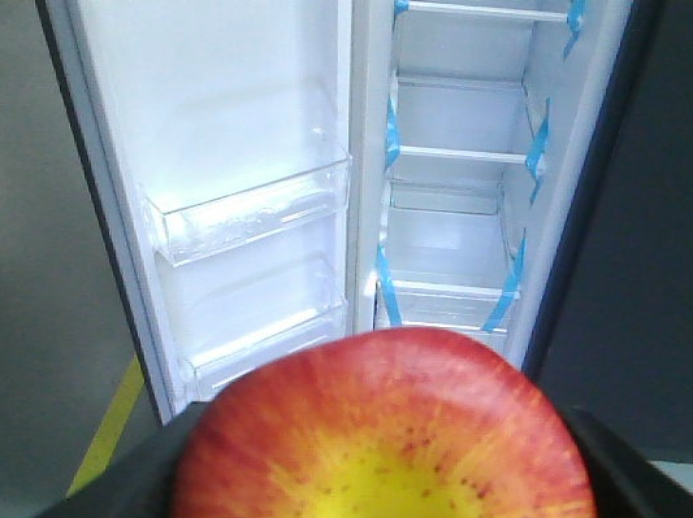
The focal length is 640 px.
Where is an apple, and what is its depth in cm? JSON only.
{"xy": [384, 481], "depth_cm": 8.7}
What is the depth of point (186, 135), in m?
0.798
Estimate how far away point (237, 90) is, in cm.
80.7
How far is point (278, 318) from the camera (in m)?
1.089
